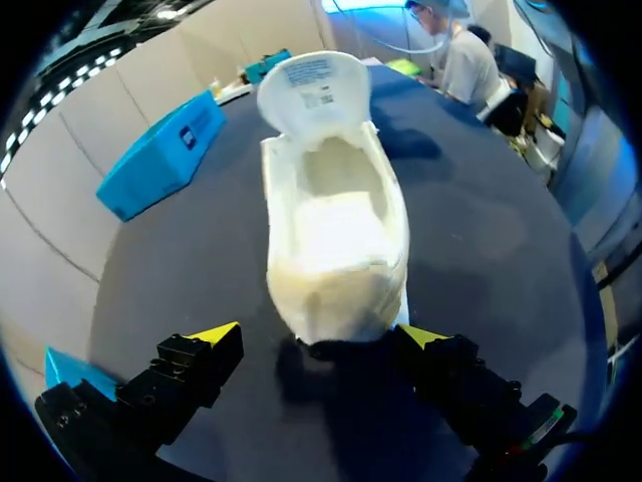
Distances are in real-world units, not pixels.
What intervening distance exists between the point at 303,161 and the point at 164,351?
164 mm

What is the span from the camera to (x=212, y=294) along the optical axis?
0.717 ft

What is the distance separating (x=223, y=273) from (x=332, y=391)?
0.570 ft

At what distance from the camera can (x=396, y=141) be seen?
0.290 meters

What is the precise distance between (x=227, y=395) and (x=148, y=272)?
25.2cm

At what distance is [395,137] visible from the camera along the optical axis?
0.973ft

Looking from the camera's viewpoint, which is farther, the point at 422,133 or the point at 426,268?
the point at 422,133

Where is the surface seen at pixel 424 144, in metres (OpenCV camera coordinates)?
(0.164, -0.158, 0.273)

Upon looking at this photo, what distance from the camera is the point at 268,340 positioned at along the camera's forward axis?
178 mm

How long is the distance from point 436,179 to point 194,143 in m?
0.512

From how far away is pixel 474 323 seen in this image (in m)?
0.138

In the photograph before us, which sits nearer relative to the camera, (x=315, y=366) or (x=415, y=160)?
(x=315, y=366)

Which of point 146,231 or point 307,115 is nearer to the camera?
point 307,115

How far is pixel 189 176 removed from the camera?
38.4 centimetres

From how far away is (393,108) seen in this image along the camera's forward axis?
36.0cm

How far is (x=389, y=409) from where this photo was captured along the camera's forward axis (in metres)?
0.123

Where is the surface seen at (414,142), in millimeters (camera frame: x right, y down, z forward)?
(150, -163, 281)

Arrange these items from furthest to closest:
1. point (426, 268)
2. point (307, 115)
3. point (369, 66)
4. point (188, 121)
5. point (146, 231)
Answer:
point (369, 66) > point (188, 121) > point (146, 231) > point (426, 268) > point (307, 115)

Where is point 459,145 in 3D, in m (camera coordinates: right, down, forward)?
(0.226, -0.162, 0.258)

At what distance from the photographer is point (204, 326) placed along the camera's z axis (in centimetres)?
19.9

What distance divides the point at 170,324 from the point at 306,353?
7.33 inches

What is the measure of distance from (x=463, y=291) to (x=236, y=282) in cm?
23.1

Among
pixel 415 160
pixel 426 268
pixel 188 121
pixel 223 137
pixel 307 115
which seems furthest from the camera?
pixel 223 137
